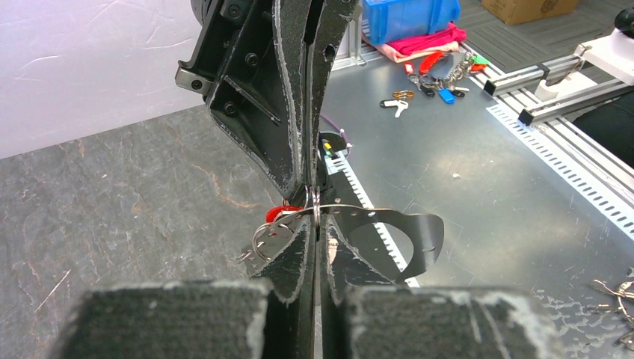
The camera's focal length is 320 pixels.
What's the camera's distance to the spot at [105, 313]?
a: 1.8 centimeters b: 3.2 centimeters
b
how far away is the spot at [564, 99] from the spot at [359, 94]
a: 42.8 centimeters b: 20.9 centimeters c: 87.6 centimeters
a
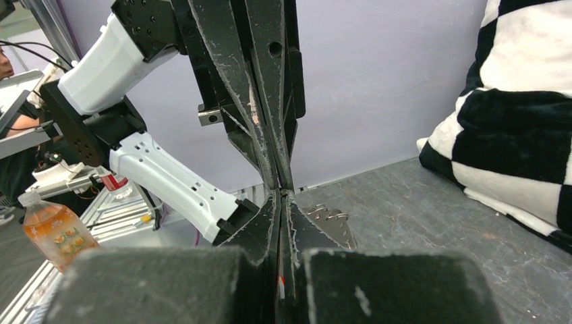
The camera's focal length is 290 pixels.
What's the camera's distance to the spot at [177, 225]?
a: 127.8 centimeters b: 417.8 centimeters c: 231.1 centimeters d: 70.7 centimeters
d
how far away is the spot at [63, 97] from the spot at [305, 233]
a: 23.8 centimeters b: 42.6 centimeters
b
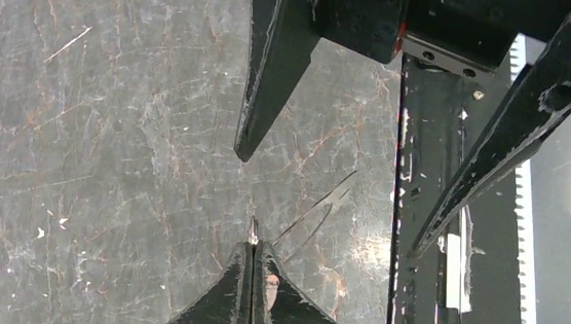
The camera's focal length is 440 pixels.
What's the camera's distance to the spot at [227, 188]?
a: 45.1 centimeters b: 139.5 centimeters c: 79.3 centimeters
a
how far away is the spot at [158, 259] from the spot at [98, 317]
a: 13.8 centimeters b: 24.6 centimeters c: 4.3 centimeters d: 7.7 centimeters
d
